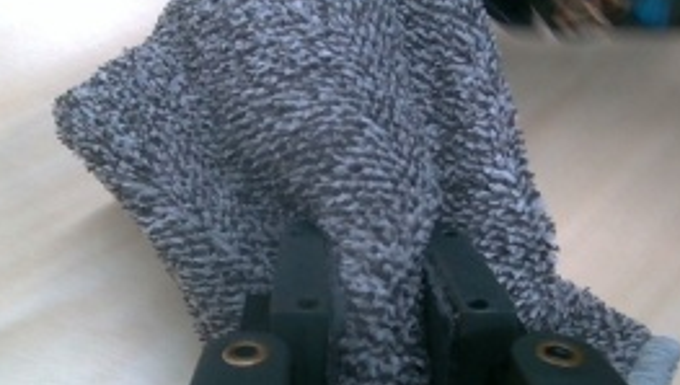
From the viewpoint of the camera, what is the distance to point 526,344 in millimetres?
71

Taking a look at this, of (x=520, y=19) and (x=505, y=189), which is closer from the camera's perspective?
(x=505, y=189)

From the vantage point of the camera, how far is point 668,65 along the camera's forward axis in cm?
25.0

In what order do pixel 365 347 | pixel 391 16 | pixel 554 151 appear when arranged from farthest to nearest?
pixel 554 151 > pixel 391 16 > pixel 365 347

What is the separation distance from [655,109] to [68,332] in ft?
0.75

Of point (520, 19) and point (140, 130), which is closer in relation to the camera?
point (140, 130)

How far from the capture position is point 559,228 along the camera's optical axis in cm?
19.2

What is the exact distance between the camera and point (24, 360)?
13.2cm

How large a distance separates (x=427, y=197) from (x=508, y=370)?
3.1cm

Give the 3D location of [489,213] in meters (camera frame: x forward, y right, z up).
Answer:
(0.092, 0.024, -0.003)

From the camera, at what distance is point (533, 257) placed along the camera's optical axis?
93mm

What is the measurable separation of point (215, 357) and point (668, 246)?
0.19 meters

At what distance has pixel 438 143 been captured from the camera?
0.316 ft

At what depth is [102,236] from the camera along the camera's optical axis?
0.498 ft

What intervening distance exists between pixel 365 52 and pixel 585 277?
0.415 feet

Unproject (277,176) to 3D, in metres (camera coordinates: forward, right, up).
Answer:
(0.095, -0.011, 0.003)

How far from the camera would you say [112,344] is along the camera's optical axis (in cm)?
13.9
